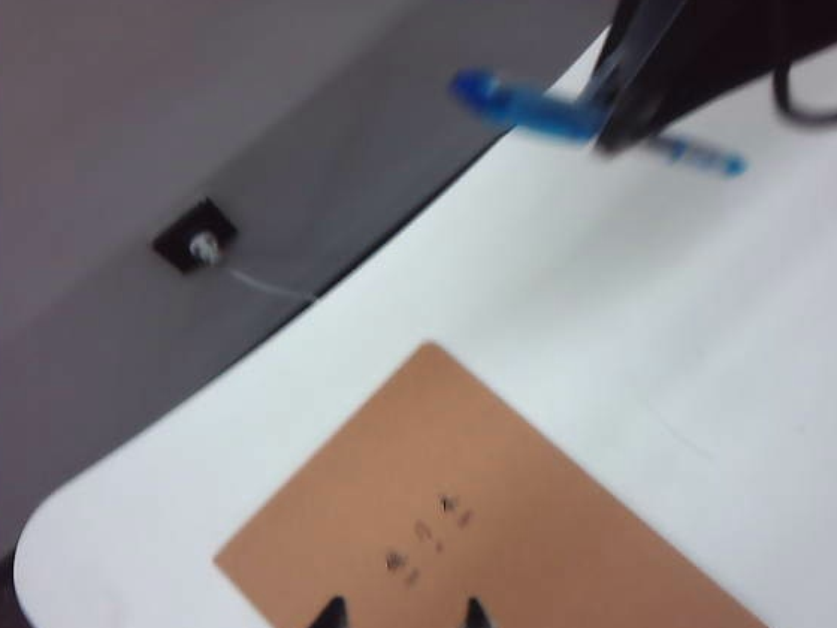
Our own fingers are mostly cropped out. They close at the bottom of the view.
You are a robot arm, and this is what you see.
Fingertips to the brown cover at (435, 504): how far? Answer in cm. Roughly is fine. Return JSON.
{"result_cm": 30}
